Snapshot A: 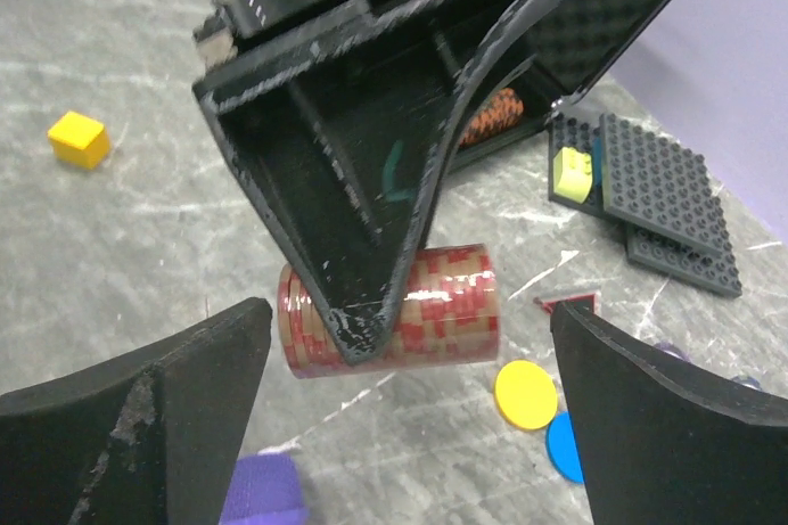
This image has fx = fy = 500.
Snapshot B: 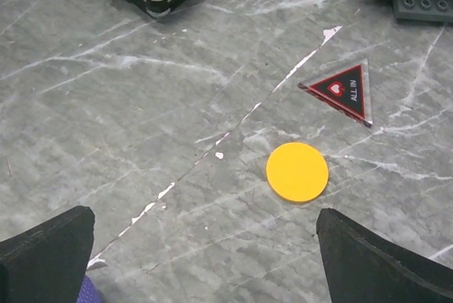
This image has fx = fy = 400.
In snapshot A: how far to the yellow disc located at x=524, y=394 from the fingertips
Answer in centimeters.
24.3 centimetres.
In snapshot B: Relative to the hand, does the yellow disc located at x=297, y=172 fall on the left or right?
Right.
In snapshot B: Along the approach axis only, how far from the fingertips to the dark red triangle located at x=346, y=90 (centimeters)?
19.3 centimetres.
